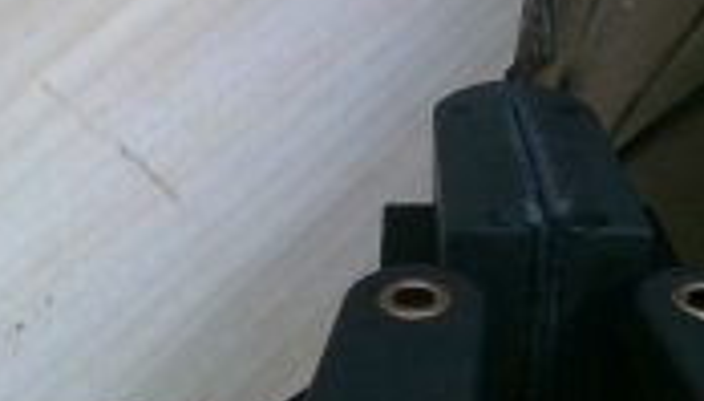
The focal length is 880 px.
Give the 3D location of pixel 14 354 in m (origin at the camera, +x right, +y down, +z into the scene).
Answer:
(-0.068, 0.030, 0.189)

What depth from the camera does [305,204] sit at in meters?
0.207

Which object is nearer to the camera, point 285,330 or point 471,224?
point 471,224

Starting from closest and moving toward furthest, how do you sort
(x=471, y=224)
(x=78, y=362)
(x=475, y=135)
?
(x=471, y=224)
(x=475, y=135)
(x=78, y=362)

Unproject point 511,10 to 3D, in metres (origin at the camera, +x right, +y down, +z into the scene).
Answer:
(0.044, -0.052, 0.236)

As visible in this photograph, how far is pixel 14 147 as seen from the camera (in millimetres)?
210

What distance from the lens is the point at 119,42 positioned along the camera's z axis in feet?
0.737

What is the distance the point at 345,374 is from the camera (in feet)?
0.221

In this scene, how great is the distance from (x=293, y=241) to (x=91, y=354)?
48mm

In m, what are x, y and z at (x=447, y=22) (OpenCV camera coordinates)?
(0.026, -0.048, 0.233)

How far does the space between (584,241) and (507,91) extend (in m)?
0.053

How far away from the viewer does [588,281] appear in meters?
0.082

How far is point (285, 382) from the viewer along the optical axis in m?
0.189

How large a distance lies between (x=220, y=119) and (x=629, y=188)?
0.467 ft

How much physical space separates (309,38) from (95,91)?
54mm

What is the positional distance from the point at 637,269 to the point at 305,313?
121 mm

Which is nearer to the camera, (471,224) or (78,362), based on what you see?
(471,224)

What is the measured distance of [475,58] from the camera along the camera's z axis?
228 mm

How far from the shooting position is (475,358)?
6.8cm

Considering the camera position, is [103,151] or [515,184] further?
[103,151]

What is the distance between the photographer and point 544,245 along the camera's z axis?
0.082m

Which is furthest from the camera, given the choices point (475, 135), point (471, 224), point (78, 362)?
point (78, 362)

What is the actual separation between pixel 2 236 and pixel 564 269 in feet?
0.498
